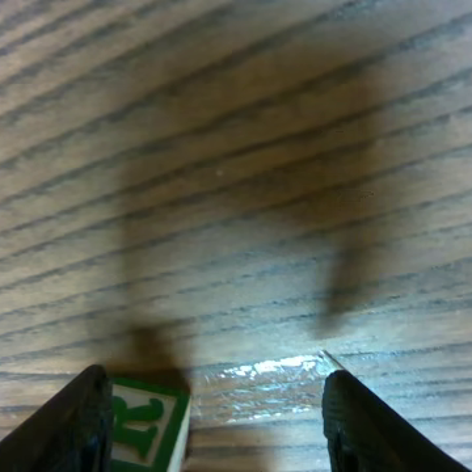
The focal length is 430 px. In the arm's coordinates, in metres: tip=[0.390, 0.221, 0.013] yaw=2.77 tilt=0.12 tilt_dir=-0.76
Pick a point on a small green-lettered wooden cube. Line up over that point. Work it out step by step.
Small green-lettered wooden cube: at (148, 405)
Spot straight below the gripper: (236, 341)
Offset right in the picture ~ -0.023 m
Offset up in the picture ~ -0.018 m
Picture right, in the arm's axes = (cos(yaw), sin(yaw)) = (cos(2.77), sin(2.77)) = (-0.932, 0.363)
Picture up, in the arm's axes = (-sin(yaw), cos(yaw)) = (-0.363, -0.932)
Move = offset right * picture right + offset up * picture up = -0.023 * (-0.932, 0.363) + (-0.018) * (-0.363, -0.932) = (0.028, 0.008) m
Target = tip + move = (0.390, 0.221) + (0.028, 0.008) = (0.418, 0.229) m
Length of the move = sqrt(0.028**2 + 0.008**2) = 0.029 m
Lined up before moving (within 0.02 m)? 0.029 >= 0.02, so no
